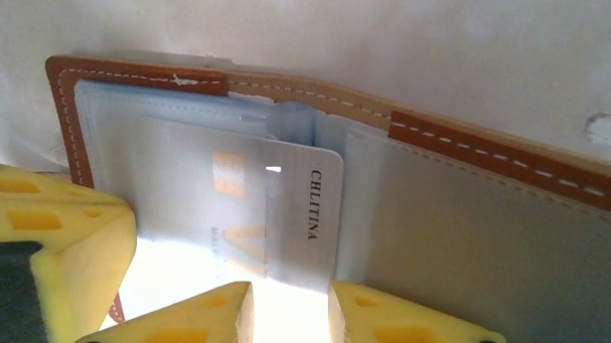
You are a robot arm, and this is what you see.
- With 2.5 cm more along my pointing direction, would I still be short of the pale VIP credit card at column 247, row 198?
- nope
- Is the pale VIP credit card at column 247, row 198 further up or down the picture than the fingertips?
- up
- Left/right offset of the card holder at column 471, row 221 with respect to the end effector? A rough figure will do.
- right by 3 cm
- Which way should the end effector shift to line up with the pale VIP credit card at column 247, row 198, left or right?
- left
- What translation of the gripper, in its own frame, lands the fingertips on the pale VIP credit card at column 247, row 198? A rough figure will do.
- left by 1 cm, up by 2 cm, forward by 1 cm
